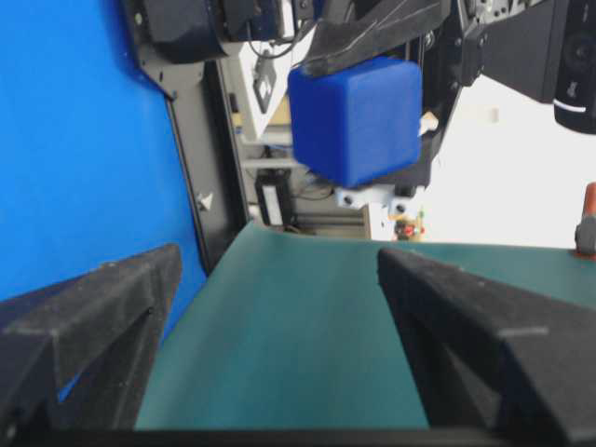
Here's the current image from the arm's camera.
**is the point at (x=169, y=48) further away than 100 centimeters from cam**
No.

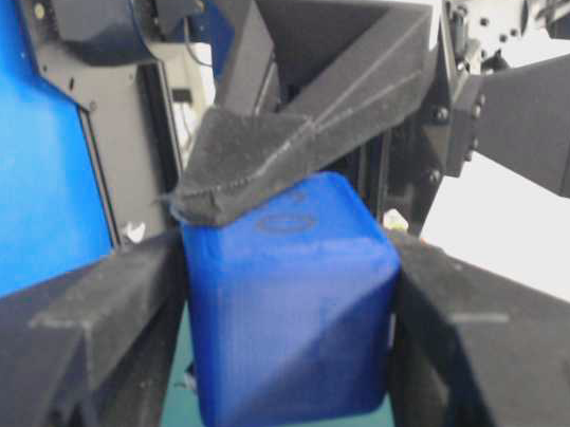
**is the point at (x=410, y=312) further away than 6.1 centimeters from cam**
Yes.

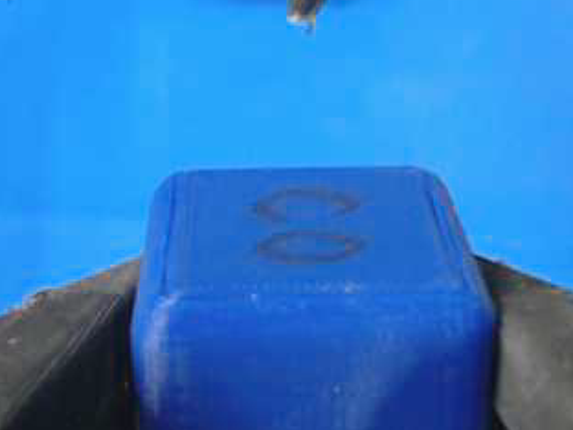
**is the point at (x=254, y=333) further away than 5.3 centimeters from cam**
Yes.

